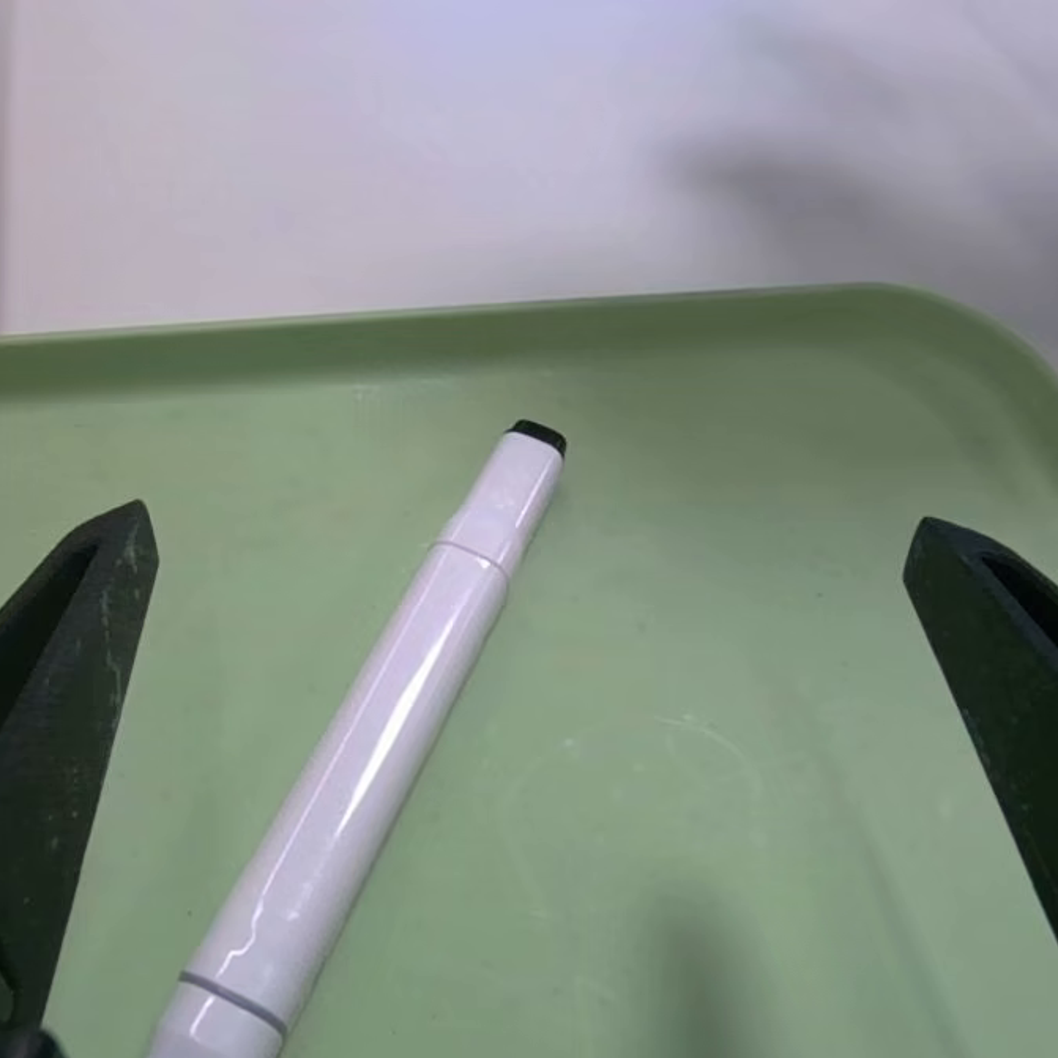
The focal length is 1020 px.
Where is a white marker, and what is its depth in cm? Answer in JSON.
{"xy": [245, 983], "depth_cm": 13.0}
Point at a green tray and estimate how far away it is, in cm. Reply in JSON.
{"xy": [700, 916], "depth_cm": 15.7}
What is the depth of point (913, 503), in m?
0.213
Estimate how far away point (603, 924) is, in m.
0.155
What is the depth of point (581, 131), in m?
0.292
